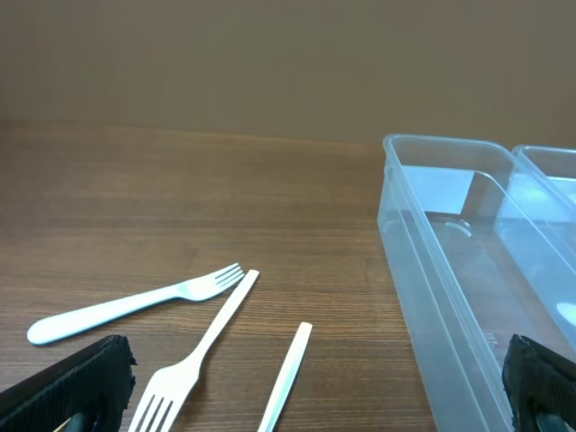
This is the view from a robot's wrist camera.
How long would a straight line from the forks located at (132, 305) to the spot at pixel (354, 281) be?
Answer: 18.8 centimeters
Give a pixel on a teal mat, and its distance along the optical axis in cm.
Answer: not in frame
